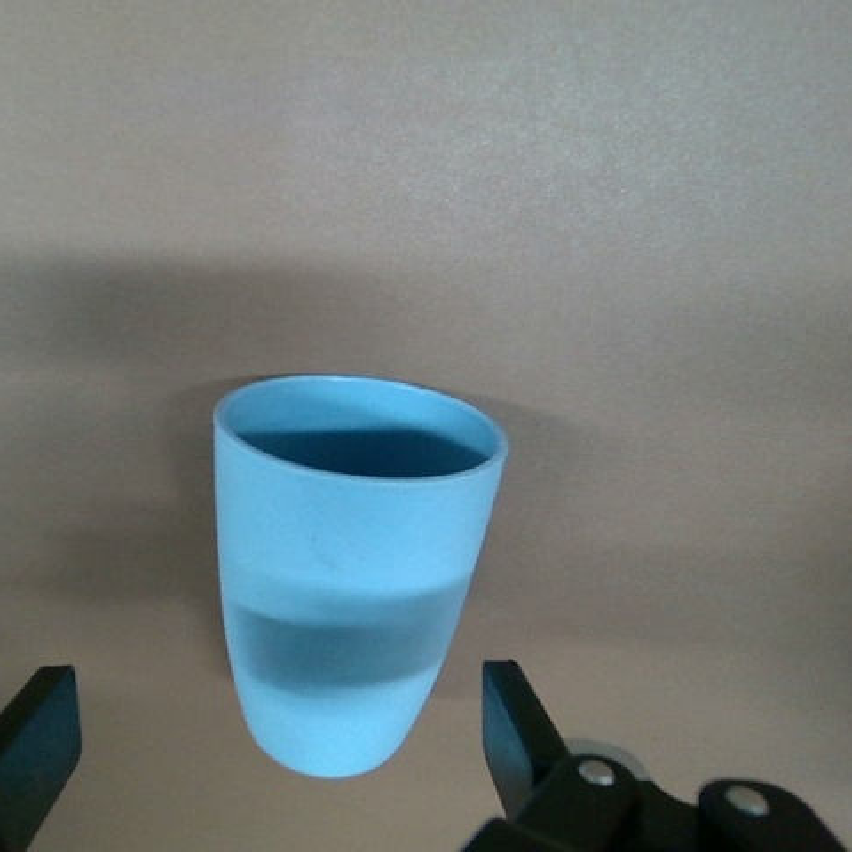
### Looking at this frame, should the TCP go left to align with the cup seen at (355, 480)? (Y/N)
N

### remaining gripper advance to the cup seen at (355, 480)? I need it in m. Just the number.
0.009

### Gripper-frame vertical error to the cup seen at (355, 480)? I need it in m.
0.047 up

